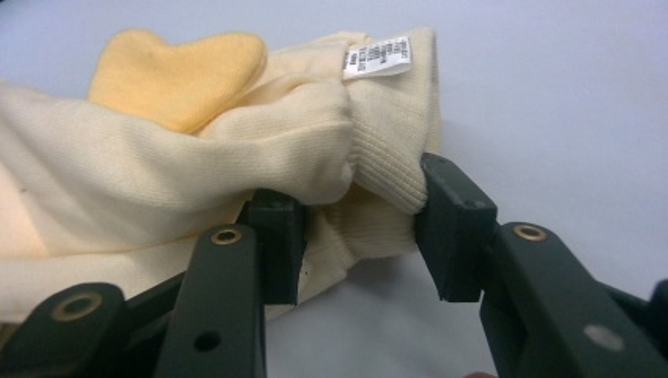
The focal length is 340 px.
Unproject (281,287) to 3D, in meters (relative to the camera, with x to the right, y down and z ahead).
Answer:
(-0.012, 0.023, 0.080)

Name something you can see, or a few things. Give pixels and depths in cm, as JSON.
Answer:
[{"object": "white label", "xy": [378, 57], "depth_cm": 10.9}, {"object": "bunched ribbed cuff", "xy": [386, 150], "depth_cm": 8.8}]

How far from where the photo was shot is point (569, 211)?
0.13m

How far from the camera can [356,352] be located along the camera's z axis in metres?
0.11

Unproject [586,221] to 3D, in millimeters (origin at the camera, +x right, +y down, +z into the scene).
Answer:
(92, 12, 123)

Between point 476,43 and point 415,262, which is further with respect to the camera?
point 476,43

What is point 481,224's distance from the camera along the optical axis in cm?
7.5

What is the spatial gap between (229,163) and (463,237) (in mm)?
58

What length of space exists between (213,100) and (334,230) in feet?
0.17

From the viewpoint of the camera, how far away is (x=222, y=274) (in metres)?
0.06

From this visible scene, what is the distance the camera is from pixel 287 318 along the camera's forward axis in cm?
11.8

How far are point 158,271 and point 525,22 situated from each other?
8.70 inches

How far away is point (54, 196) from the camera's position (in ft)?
0.33

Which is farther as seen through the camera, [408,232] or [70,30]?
[70,30]

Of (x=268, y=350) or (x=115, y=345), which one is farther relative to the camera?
(x=268, y=350)

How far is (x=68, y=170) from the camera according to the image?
94 millimetres

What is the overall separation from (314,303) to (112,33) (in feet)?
0.84

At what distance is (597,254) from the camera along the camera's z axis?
11.6cm
